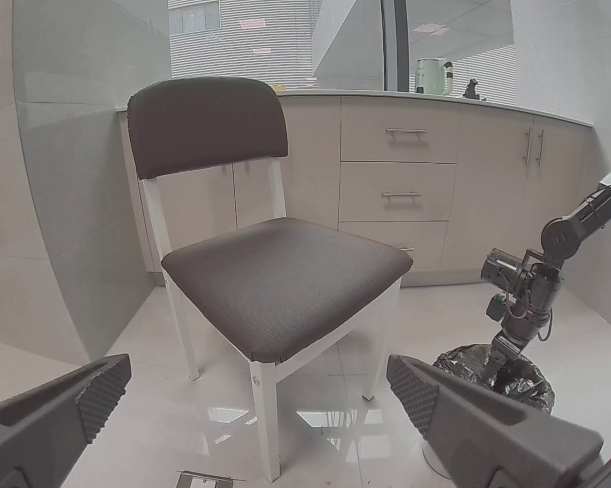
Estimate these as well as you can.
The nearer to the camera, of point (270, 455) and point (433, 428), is point (433, 428).
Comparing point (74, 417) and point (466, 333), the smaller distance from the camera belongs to point (74, 417).
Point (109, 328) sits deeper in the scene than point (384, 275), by thirty-one centimetres.
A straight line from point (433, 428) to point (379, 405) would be seventy-five centimetres long.
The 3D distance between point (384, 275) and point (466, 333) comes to seventy-four centimetres.
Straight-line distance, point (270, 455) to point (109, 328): sixty-nine centimetres.
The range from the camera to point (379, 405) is seventy-one centimetres.
